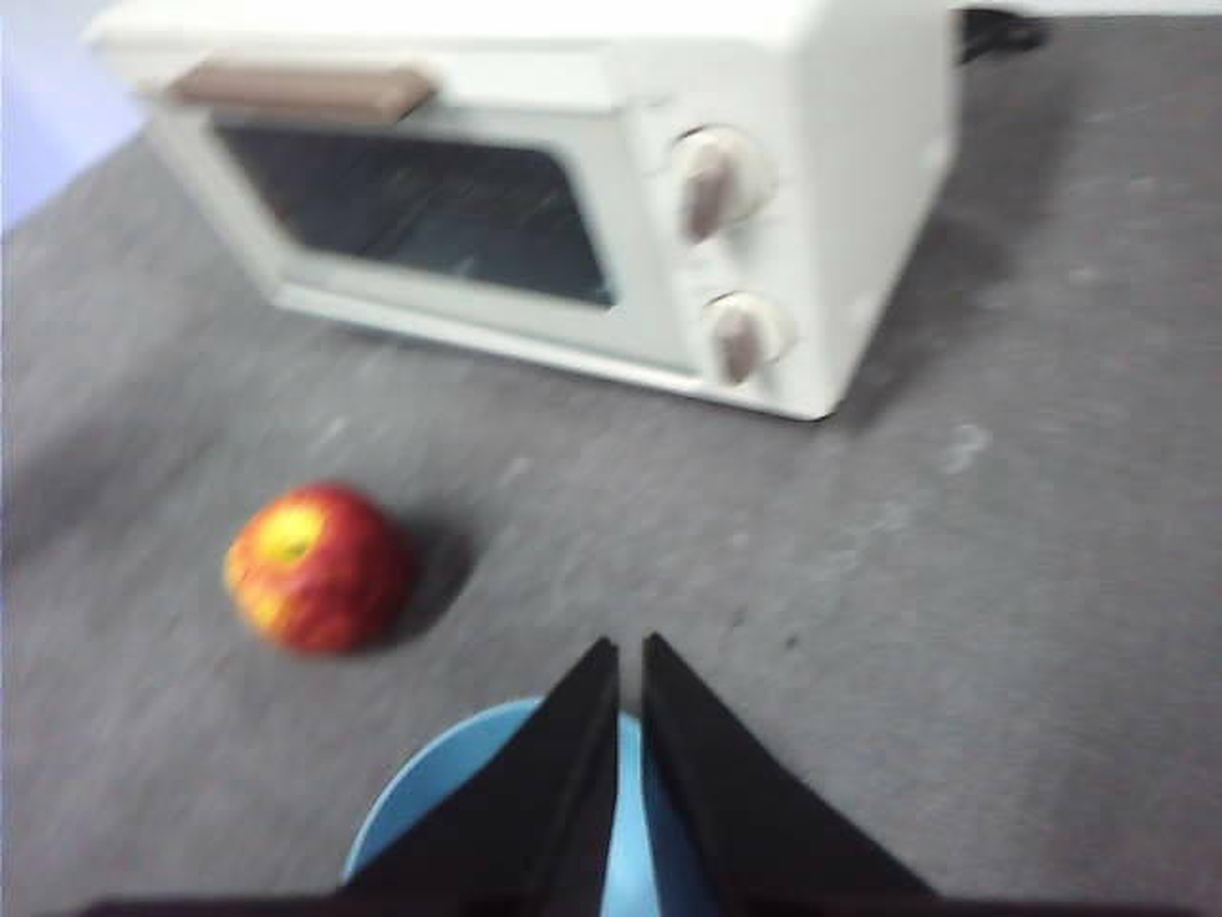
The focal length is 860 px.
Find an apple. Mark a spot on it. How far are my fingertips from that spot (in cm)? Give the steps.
Where the fingertips would meet: pixel (633, 662), depth ≈ 12.3 cm
Apple: pixel (319, 572), depth ≈ 35.5 cm
Ahead = object depth - fingertip depth = 35.5 - 12.3 = 23.2 cm
Right of the fingertips ≈ -12.7 cm
Down from the fingertips ≈ 1.8 cm
Distance = √(ahead² + right² + down²) = √(23.2² + (-12.7)² + 1.8²) = 26.5 cm
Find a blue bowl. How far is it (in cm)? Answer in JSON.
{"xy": [440, 768], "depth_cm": 29.8}
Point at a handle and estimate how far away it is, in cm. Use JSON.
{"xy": [367, 96], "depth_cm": 32.1}
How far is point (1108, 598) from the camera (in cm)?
33.3
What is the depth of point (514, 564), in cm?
40.6
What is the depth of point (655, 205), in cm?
33.1
